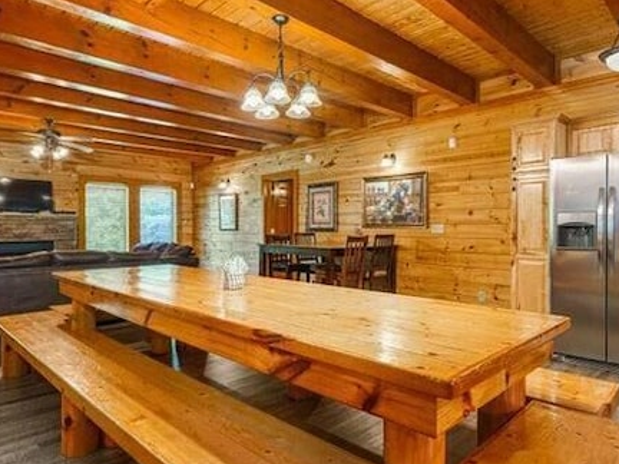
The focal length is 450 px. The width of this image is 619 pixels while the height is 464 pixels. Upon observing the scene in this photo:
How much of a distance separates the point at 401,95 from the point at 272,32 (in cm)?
225

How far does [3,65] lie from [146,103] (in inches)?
60.0

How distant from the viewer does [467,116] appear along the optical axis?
519 cm

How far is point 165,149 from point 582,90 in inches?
253

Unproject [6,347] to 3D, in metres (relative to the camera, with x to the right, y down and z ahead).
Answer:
(-2.18, 0.83, 3.14)

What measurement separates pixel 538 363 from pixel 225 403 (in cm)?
120

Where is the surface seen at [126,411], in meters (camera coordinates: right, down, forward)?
(-0.71, 0.70, 1.71)

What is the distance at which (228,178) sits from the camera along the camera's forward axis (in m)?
8.80

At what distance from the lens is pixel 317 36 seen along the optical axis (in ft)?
10.3

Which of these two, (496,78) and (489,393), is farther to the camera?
(496,78)

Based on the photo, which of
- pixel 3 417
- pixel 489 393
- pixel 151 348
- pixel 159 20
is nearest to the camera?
pixel 489 393

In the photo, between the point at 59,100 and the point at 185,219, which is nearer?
the point at 59,100

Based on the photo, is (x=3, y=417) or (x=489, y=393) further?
(x=3, y=417)

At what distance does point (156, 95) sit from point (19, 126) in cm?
327

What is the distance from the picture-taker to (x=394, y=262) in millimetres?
5771

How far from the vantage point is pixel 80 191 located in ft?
26.7

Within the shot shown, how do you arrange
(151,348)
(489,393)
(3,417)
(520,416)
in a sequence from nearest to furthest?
(489,393)
(520,416)
(3,417)
(151,348)

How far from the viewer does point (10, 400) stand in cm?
277

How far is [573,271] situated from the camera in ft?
12.6

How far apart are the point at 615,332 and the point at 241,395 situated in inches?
115

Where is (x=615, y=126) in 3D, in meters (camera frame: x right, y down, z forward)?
(2.67, -0.92, 4.08)

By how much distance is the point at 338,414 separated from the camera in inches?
106

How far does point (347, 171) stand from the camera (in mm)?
6511
